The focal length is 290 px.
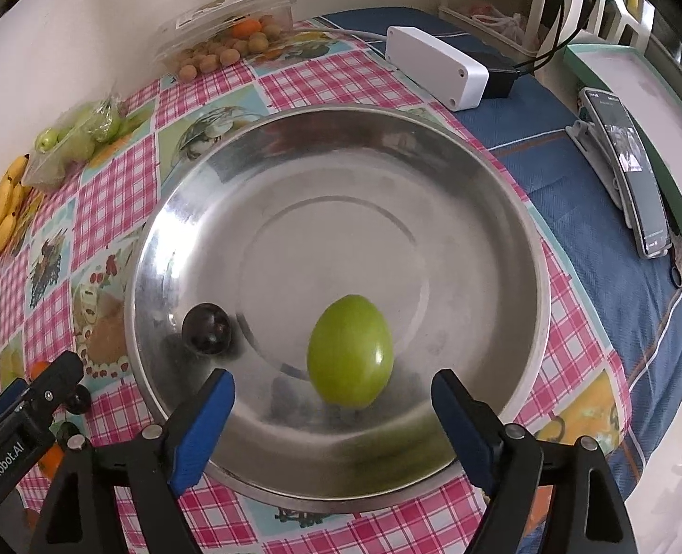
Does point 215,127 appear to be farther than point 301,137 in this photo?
Yes

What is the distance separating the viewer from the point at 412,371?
0.140m

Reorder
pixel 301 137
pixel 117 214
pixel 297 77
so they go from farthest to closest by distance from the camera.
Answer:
1. pixel 297 77
2. pixel 117 214
3. pixel 301 137

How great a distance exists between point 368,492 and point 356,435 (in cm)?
3.6

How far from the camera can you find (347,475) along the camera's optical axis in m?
0.108

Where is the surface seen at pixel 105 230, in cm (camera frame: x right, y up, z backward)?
(-21.4, 4.7, -19.8)

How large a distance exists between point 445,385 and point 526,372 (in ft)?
0.154

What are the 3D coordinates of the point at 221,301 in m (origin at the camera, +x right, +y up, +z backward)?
(-0.072, -0.014, -0.162)

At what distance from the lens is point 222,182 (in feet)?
0.580

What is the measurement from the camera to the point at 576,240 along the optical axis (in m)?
0.159

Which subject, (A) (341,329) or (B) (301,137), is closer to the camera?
(A) (341,329)

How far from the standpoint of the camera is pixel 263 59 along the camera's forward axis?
0.877 feet

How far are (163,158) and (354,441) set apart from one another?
276mm

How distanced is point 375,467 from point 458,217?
0.145 m

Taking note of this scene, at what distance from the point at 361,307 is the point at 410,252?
0.057m

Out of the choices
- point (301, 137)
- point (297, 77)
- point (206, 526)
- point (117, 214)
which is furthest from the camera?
point (297, 77)

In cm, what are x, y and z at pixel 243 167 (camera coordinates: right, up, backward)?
(-6.6, 7.6, -18.1)

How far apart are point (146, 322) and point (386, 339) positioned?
0.430 ft

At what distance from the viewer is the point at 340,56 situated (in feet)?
0.821

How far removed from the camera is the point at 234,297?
16.3cm

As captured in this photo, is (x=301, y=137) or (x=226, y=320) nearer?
(x=226, y=320)

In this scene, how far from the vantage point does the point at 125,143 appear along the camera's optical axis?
0.780 ft

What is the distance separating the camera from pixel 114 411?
0.140 metres
